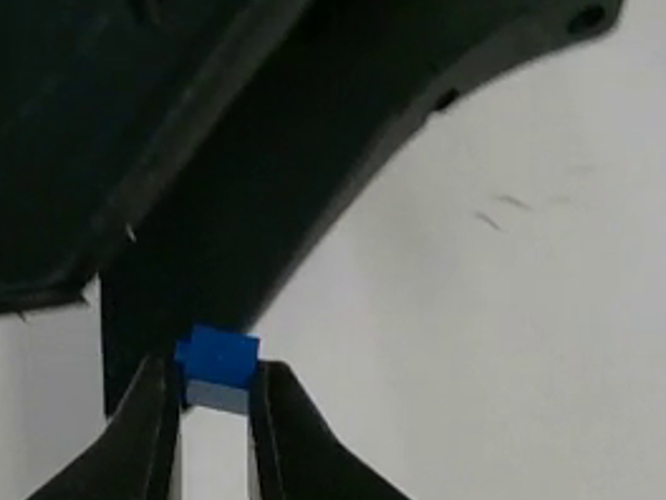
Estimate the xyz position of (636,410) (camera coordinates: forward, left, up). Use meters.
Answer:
(0.408, -0.120, -0.064)

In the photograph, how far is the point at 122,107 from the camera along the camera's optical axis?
105 mm

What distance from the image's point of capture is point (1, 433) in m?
0.35

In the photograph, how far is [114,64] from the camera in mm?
107

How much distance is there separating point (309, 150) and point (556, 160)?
0.32m

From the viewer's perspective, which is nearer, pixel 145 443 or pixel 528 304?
pixel 145 443

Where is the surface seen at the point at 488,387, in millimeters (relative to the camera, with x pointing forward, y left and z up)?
(401, -60, -54)

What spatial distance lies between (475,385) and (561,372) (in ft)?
0.12

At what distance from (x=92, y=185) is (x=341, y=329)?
302mm

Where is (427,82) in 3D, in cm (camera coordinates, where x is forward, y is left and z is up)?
(17.3, -1.6, 2.9)

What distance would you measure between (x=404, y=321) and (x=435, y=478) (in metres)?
0.07

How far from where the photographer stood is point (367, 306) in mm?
410

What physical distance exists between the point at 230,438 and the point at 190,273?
0.22 metres

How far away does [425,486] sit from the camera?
0.38 metres

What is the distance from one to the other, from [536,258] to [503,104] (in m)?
0.08

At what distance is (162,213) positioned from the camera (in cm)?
16.3

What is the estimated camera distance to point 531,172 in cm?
45.9

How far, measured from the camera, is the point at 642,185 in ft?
1.53

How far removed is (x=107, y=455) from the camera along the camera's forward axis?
104 millimetres
